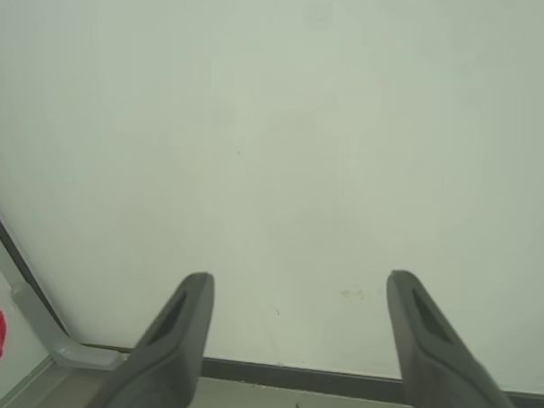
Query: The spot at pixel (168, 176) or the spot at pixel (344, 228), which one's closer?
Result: spot at pixel (344, 228)
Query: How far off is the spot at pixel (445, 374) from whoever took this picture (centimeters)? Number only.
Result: 7.3
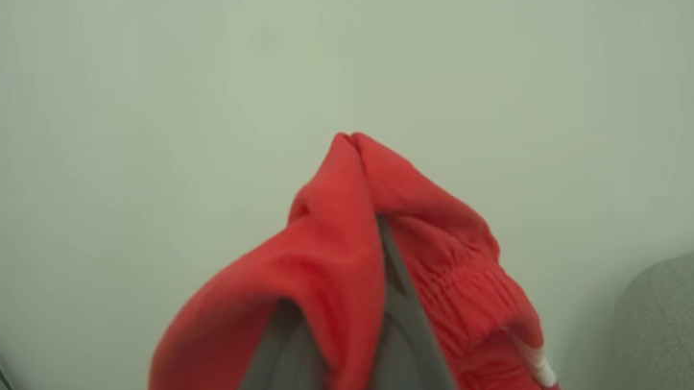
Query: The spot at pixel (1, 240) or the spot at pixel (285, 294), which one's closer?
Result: spot at pixel (285, 294)
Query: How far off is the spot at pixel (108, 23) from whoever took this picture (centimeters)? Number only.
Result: 57.9
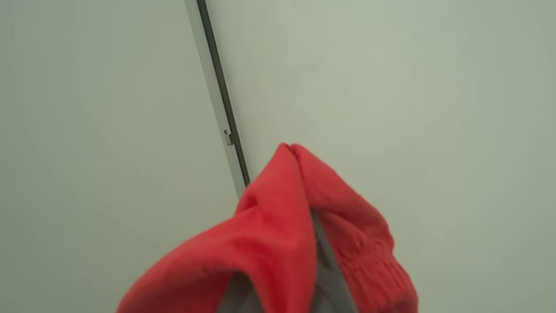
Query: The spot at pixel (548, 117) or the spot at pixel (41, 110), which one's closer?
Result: spot at pixel (548, 117)
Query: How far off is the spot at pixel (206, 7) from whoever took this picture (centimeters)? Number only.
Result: 84.7
